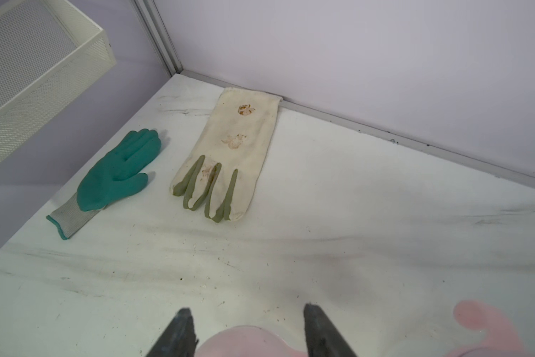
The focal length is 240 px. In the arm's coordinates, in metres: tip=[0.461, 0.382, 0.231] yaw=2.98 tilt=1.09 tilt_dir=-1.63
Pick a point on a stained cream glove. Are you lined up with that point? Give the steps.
Stained cream glove: pixel (231, 152)
Spot straight below the gripper: (286, 349)
Error right in the picture: about -0.069 m
Error up in the picture: about 0.260 m
Picture right, in the arm's axes = (cos(yaw), sin(yaw)) = (cos(2.98), sin(2.98)) = (-0.987, 0.161)
Picture up, in the arm's axes = (-sin(yaw), cos(yaw)) = (-0.161, -0.987)
Move = error right * picture right + error up * picture up = -0.069 * (-0.987, 0.161) + 0.260 * (-0.161, -0.987) = (0.026, -0.268) m
Goal = tip + move = (0.461, 0.382) + (0.026, -0.268) = (0.487, 0.114) m
Distance to move = sqrt(0.026^2 + (-0.268)^2) = 0.269 m
Lined up (within 0.02 m)? 0.269 >= 0.02, so no
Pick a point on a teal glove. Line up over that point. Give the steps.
Teal glove: pixel (116, 171)
Spot straight below the gripper: (286, 349)
Error right in the picture: about -0.276 m
Error up in the picture: about 0.248 m
Picture right, in the arm's axes = (cos(yaw), sin(yaw)) = (cos(2.98), sin(2.98)) = (-0.987, 0.161)
Picture up, in the arm's axes = (-sin(yaw), cos(yaw)) = (-0.161, -0.987)
Move = error right * picture right + error up * picture up = -0.276 * (-0.987, 0.161) + 0.248 * (-0.161, -0.987) = (0.232, -0.289) m
Goal = tip + move = (0.461, 0.382) + (0.232, -0.289) = (0.693, 0.093) m
Distance to move = sqrt(0.232^2 + (-0.289)^2) = 0.371 m
Lined up already (within 0.02 m)? 0.371 >= 0.02, so no
